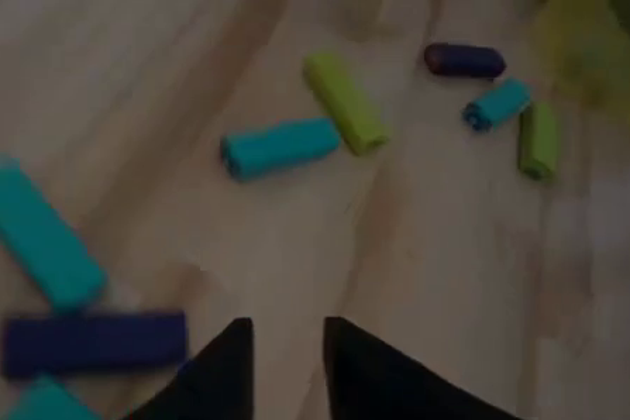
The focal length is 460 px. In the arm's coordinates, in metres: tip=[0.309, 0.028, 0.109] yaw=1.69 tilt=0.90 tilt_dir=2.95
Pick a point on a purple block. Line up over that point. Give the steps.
Purple block: pixel (93, 343)
Where the gripper would land: (181, 413)
Error right in the image ≈ -0.043 m
Error up in the image ≈ 0.023 m
Image right, in the arm's axes = (cos(yaw), sin(yaw)) = (cos(1.69), sin(1.69)) = (-0.119, 0.993)
Image up, in the arm's axes = (-sin(yaw), cos(yaw)) = (-0.993, -0.119)
Move = error right × image right + error up × image up = -0.043 × (-0.119, 0.993) + 0.023 × (-0.993, -0.119) = (-0.018, -0.045) m
New position = tip + move = (0.309, 0.028) + (-0.018, -0.045) = (0.291, -0.017) m
Length of the move = √((-0.018)² + (-0.045)²) = 0.048 m
Lined up to begin with (within 0.02 m)? 0.048 ≥ 0.02, so no
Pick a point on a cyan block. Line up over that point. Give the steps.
Cyan block: pixel (35, 234)
Where the gripper would land: (181, 413)
Error right in the image ≈ -0.074 m
Error up in the image ≈ 0.068 m
Image right, in the arm's axes = (cos(yaw), sin(yaw)) = (cos(1.69), sin(1.69)) = (-0.119, 0.993)
Image up, in the arm's axes = (-sin(yaw), cos(yaw)) = (-0.993, -0.119)
Move = error right × image right + error up × image up = -0.074 × (-0.119, 0.993) + 0.068 × (-0.993, -0.119) = (-0.059, -0.082) m
New position = tip + move = (0.309, 0.028) + (-0.059, -0.082) = (0.250, -0.054) m
Length of the move = √((-0.059)² + (-0.082)²) = 0.101 m
Lined up to begin with (within 0.02 m)? 0.101 ≥ 0.02, so no
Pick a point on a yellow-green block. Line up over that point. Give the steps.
Yellow-green block: pixel (344, 102)
Where the gripper would land: (181, 413)
Error right in the image ≈ 0.091 m
Error up in the image ≈ 0.203 m
Image right, in the arm's axes = (cos(yaw), sin(yaw)) = (cos(1.69), sin(1.69)) = (-0.119, 0.993)
Image up, in the arm's axes = (-sin(yaw), cos(yaw)) = (-0.993, -0.119)
Move = error right × image right + error up × image up = 0.091 × (-0.119, 0.993) + 0.203 × (-0.993, -0.119) = (-0.212, 0.066) m
New position = tip + move = (0.309, 0.028) + (-0.212, 0.066) = (0.097, 0.094) m
Length of the move = √((-0.212)² + 0.066²) = 0.222 m
Lined up to begin with (within 0.02 m)? 0.222 ≥ 0.02, so no
